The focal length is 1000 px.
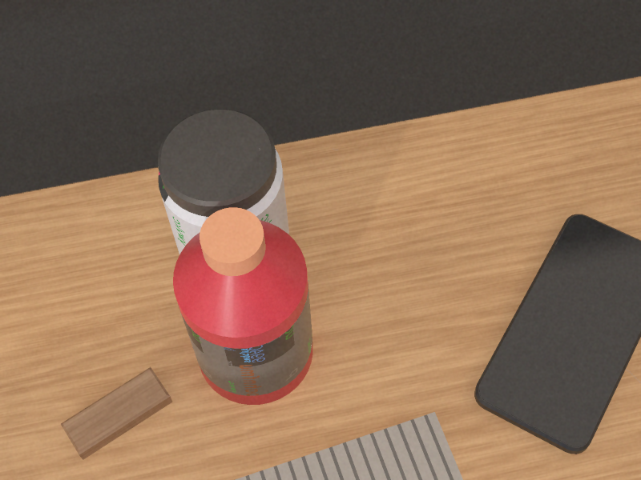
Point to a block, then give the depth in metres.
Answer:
(116,413), 0.556 metres

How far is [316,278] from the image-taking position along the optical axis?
607 mm

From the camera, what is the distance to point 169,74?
2.425 feet

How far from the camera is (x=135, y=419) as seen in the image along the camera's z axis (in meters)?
0.557

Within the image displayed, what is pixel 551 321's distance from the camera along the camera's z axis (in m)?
0.581

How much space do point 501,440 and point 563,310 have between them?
86mm

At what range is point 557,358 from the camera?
569 mm

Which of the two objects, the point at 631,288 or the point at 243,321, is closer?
the point at 243,321

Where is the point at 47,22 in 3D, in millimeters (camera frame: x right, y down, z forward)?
(-182, -146, 667)

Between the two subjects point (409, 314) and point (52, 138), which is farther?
point (52, 138)

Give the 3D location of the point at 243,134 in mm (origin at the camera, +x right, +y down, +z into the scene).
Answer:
(-42, -58, 545)

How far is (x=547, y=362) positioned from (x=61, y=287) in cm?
29.3

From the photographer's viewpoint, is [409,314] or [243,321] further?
[409,314]

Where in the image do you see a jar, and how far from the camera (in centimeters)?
(219, 171), 53.4 centimeters

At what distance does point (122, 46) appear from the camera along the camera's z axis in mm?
703

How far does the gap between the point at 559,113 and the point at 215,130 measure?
0.246m

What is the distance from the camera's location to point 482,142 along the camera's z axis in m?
0.653

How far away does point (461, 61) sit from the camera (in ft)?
2.620

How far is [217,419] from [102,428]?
0.063 metres
